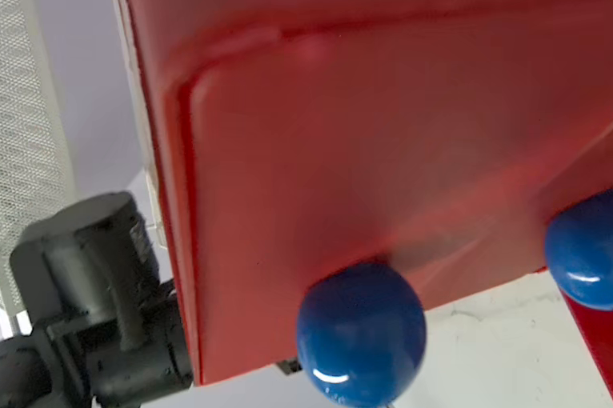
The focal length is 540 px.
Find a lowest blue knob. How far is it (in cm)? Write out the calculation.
Location: (361, 327)
Edge pixels: (297, 336), (426, 336)
Size in the image = 426 − 297 = 129 px
Real size ≈ 2.9 cm
Distance from the camera = focal length × real size / size in the image = 540 × 2.9 / 129 = 12.1 cm
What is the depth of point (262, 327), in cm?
14.2
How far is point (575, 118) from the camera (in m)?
0.083
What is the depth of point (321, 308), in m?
0.120
